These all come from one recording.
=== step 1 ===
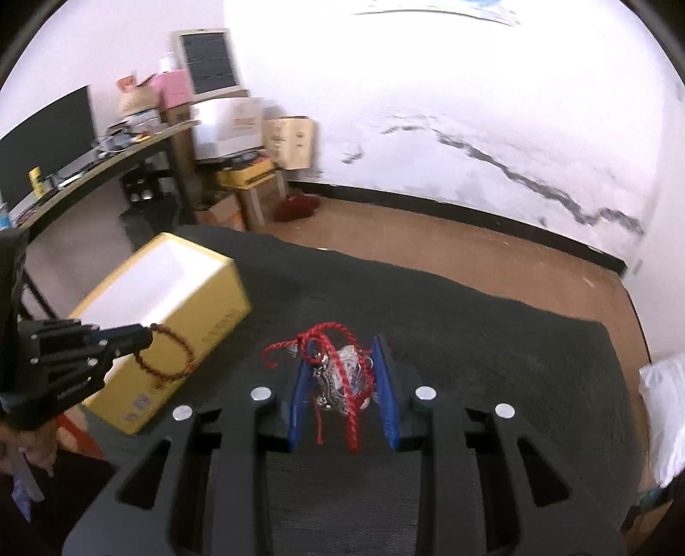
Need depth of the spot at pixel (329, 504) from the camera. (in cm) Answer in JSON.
{"answer_cm": 20.6}

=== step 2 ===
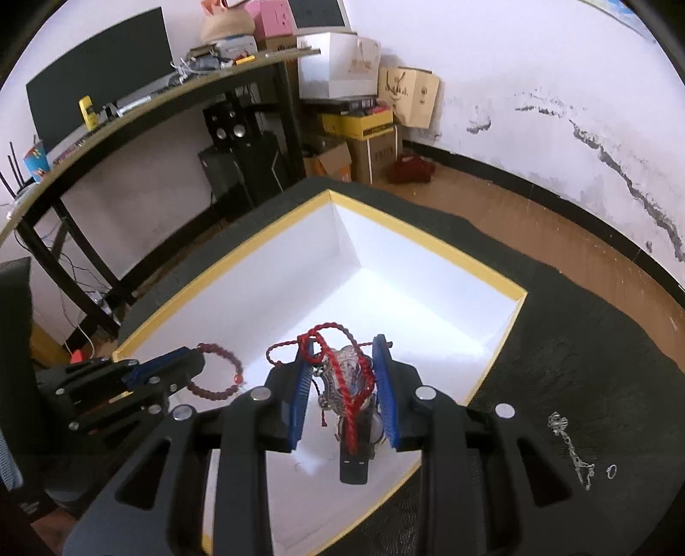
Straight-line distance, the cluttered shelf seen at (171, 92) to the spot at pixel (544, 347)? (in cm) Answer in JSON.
{"answer_cm": 86.8}

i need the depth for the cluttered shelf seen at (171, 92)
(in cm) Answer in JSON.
{"answer_cm": 39.6}

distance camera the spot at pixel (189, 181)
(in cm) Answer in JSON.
{"answer_cm": 103.5}

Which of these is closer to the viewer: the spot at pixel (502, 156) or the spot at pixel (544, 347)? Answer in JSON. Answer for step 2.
{"answer": "spot at pixel (544, 347)"}

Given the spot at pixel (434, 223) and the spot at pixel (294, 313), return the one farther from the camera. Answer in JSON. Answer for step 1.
{"answer": "spot at pixel (434, 223)"}

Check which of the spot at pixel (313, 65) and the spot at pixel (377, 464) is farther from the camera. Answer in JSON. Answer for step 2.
{"answer": "spot at pixel (313, 65)"}

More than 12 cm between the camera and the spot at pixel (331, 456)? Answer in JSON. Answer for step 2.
{"answer": true}

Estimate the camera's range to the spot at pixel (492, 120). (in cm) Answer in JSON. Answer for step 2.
{"answer_cm": 102.5}

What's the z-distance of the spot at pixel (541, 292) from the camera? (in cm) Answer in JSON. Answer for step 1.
{"answer_cm": 99.9}

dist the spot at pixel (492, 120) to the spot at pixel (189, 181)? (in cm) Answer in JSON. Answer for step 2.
{"answer_cm": 157.5}

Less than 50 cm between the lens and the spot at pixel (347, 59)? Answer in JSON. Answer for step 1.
{"answer": false}

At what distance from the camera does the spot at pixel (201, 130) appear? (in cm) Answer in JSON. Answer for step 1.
{"answer_cm": 109.8}

